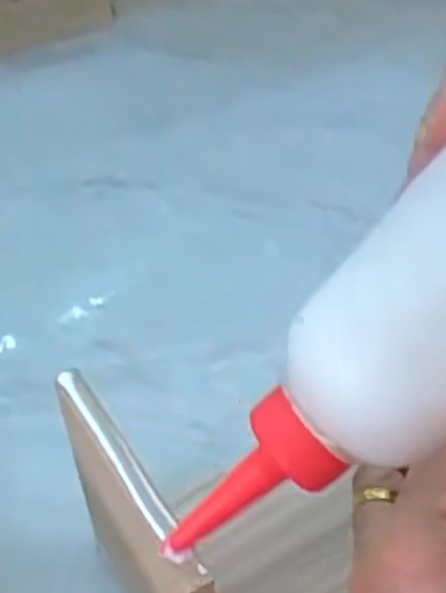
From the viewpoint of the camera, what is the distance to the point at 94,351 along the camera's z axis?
0.448 meters

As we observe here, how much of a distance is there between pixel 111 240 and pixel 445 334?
316 mm

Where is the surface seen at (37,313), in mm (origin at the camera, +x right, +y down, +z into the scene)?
(-92, 9, 464)

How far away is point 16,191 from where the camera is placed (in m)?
0.526

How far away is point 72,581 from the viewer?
0.367 meters

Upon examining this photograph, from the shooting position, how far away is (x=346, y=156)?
53.5cm

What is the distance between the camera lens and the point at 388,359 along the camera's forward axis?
211mm

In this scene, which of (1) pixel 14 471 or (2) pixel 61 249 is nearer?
(1) pixel 14 471

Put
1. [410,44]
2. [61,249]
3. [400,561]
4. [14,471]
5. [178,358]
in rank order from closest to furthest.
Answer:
1. [400,561]
2. [14,471]
3. [178,358]
4. [61,249]
5. [410,44]

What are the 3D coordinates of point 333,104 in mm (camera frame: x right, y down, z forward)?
(67, -114, 574)

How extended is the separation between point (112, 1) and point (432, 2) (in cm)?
21.2

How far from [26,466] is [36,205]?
0.168 meters

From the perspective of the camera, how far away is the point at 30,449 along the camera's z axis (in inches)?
16.21

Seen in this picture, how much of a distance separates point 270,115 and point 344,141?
52 millimetres

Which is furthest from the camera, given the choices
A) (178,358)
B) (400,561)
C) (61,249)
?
(61,249)

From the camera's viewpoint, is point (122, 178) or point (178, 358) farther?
point (122, 178)

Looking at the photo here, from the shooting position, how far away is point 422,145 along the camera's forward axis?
22.7cm

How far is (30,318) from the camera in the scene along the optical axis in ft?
1.514

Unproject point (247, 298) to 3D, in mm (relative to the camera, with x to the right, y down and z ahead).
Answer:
(12, 2, 465)

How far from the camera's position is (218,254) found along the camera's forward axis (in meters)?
0.490

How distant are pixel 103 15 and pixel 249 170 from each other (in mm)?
160

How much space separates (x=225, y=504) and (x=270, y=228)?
0.906 feet

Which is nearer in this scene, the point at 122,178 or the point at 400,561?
the point at 400,561
